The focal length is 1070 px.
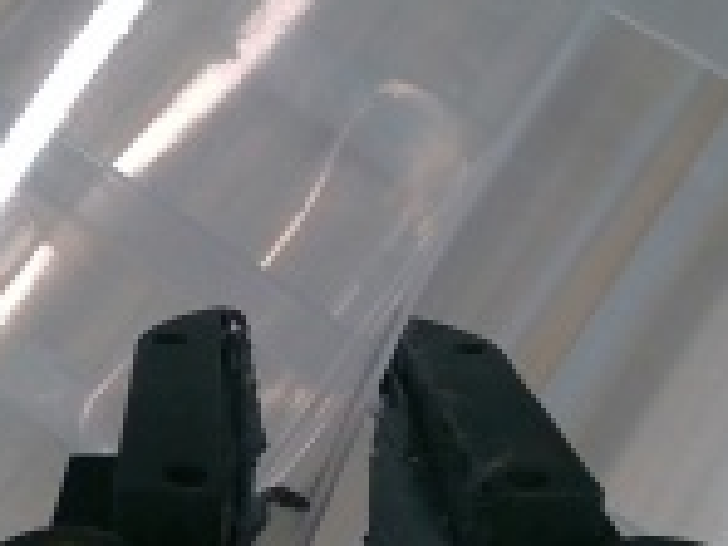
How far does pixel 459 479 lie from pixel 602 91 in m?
0.24

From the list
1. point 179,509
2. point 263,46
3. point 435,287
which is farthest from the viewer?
point 263,46

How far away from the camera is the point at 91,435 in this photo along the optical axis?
257 millimetres

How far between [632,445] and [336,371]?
0.248 feet

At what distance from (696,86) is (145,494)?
273 millimetres

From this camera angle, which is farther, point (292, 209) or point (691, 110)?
point (691, 110)

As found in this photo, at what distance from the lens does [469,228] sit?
0.957ft

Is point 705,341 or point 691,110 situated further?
point 691,110

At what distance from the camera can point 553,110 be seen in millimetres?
308

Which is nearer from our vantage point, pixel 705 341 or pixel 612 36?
pixel 705 341

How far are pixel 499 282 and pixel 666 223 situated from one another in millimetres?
50

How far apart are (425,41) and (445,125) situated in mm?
27

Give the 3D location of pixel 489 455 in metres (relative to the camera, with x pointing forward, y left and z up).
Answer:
(0.084, -0.010, -0.014)

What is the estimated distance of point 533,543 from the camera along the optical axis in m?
0.08

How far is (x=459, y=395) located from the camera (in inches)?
3.76

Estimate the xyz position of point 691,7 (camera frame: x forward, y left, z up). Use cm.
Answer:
(32.7, -9.2, 7.5)

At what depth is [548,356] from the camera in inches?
11.07

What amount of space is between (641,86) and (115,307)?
159mm

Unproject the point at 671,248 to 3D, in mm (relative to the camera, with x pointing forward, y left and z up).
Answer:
(298, -80, 6)

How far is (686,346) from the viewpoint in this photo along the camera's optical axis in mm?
287

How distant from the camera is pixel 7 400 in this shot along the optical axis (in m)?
0.26

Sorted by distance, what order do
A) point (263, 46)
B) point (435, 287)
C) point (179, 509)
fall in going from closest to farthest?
point (179, 509) < point (435, 287) < point (263, 46)

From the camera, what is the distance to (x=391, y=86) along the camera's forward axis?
12.06 inches
